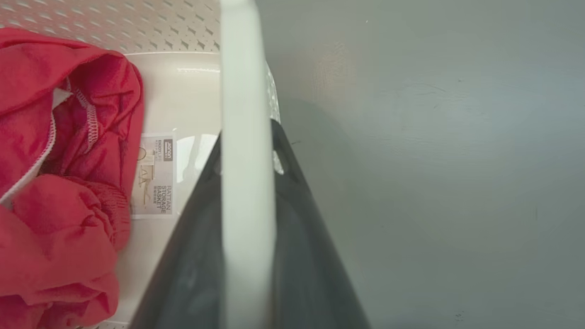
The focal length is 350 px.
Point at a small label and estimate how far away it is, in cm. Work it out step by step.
Pixel: (155, 174)
Endpoints: (152, 214), (156, 136)
Apparent span = sqrt((156 - 152)^2 + (214 - 136)^2) = 78 px
Physical span ≈ 4.9 cm
Distance from the camera = focal length * physical span / apparent span = 350 * 4.9 / 78 = 22.0 cm
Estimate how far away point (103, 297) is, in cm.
19.6
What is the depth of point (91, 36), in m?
0.212
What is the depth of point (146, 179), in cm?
22.3
